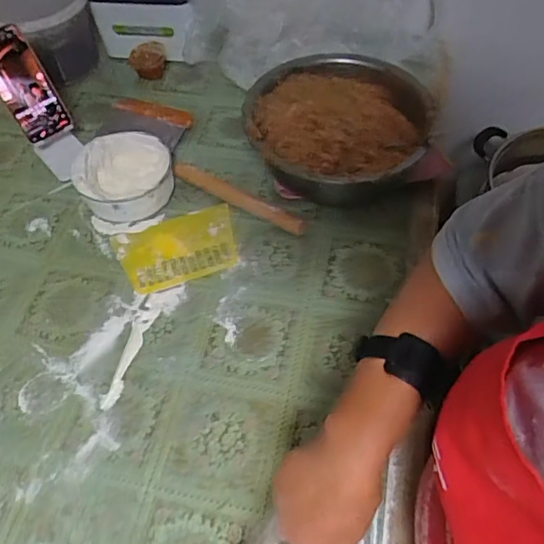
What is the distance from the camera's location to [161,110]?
861 mm

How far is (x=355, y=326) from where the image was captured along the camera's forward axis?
0.64m

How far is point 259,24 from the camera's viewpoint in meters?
0.87

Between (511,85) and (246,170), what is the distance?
0.56 m

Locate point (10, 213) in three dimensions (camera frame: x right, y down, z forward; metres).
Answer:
(-0.394, -0.088, 0.775)

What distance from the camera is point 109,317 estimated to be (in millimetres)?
663

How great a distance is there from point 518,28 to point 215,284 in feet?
2.43

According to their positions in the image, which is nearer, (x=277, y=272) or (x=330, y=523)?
(x=330, y=523)

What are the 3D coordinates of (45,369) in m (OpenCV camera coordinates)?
(-0.273, 0.118, 0.622)

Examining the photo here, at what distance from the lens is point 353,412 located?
39.1cm

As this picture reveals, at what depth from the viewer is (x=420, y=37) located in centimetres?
93.5

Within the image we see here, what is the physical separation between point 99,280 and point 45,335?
0.10 m

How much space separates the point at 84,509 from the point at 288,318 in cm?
31.1

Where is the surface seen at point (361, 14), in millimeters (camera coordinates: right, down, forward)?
(147, -424, 847)

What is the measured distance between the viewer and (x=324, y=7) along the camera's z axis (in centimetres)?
88.8

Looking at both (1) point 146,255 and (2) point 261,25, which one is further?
(2) point 261,25

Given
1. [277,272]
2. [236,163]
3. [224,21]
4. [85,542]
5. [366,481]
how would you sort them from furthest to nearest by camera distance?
[224,21] → [236,163] → [277,272] → [85,542] → [366,481]

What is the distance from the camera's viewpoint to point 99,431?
1.884ft

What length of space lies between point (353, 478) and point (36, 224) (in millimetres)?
599

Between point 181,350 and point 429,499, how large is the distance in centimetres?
33.2

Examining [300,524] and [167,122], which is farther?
[167,122]

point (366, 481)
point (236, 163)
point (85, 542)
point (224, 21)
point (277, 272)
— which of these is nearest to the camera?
point (366, 481)

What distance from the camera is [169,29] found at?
2.975 ft
